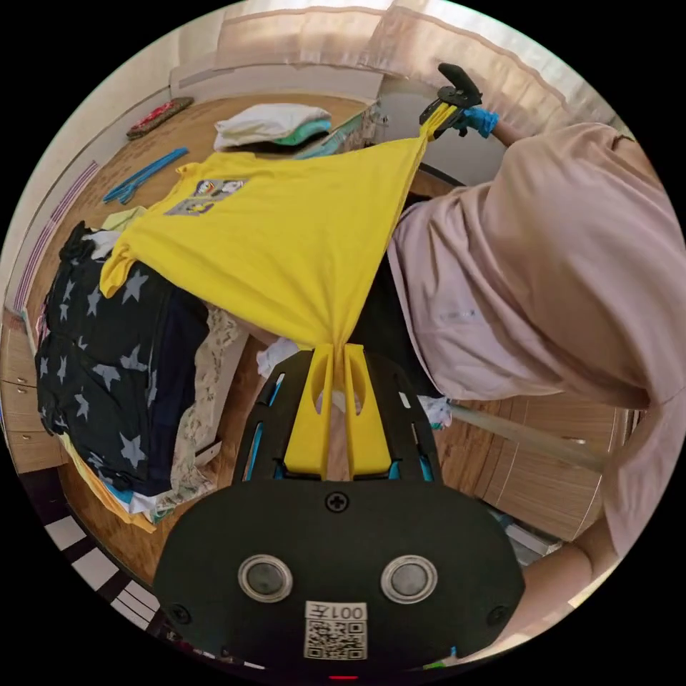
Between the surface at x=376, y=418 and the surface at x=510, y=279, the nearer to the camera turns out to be the surface at x=376, y=418.
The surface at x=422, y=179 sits 54.8 inches from the camera.
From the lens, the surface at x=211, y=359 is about 20.4 inches away.
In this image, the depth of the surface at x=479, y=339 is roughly 8.7 inches.
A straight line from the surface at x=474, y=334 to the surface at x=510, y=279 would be 3.2 inches long.
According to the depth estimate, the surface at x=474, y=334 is 8.7 inches from the camera.
